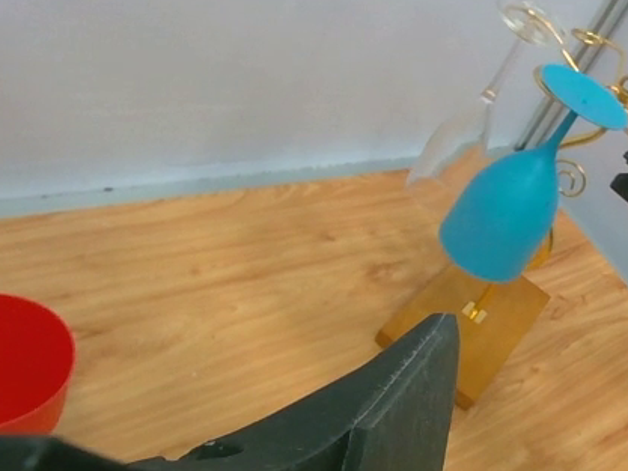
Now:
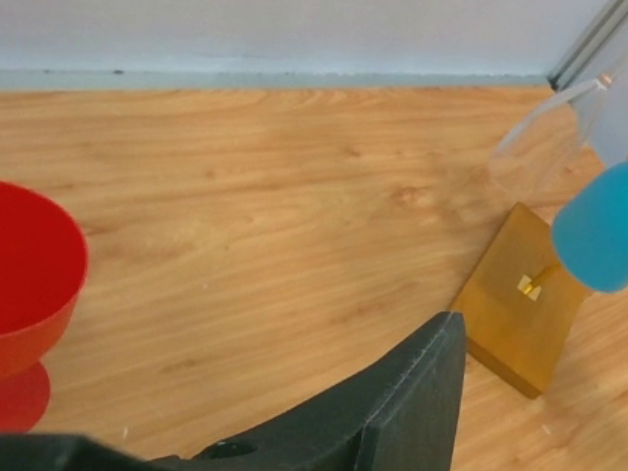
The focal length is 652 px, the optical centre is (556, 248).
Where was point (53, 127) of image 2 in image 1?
[50, 244]
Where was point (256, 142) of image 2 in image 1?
[237, 237]
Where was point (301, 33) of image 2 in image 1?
[273, 135]
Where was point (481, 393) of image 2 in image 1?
[464, 449]
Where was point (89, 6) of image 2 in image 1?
[78, 135]
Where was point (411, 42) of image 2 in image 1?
[377, 131]
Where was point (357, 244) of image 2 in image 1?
[336, 321]
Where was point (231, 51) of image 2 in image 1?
[209, 159]
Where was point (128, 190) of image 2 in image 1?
[120, 293]
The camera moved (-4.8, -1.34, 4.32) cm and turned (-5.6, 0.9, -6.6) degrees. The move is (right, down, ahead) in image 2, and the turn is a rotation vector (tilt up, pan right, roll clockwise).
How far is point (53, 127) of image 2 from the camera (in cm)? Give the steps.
Same point in image 1: (50, 244)
Lens distortion: too large to triangulate
Depth: about 50.1 cm
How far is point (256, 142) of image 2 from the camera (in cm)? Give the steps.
Same point in image 1: (237, 237)
Lens distortion: small
Corrected for the turn = (237, 237) rotated by (5.6, -0.9, 6.6) degrees = (228, 135)
Disparity in x = 228 - 256 = -28 px
Pixels from centre = 228 - 556 = -328 px
Depth = (focal length * move right - pixels from centre * move ahead) / disparity = (652 * (-4.8) - (-328) * 4.32) / (-28) = (-3129.6 - (-1416.96)) / (-28) = -1712.64 / (-28) = 61.2 cm
